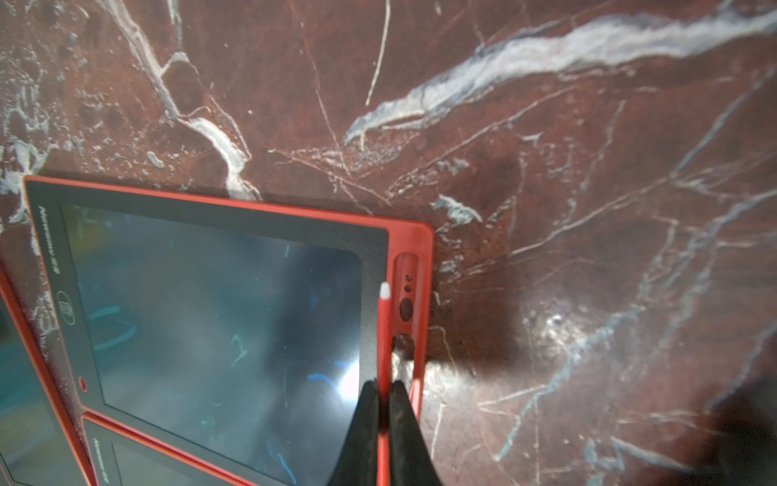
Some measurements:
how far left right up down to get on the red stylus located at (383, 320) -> 0.0 centimeters to the left, then 2.5 centimeters up
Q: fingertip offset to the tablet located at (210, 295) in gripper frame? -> 8.1 centimeters to the left, then 0.9 centimeters up, then 4.0 centimeters forward
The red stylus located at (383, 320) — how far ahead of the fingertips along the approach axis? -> 0.7 centimeters
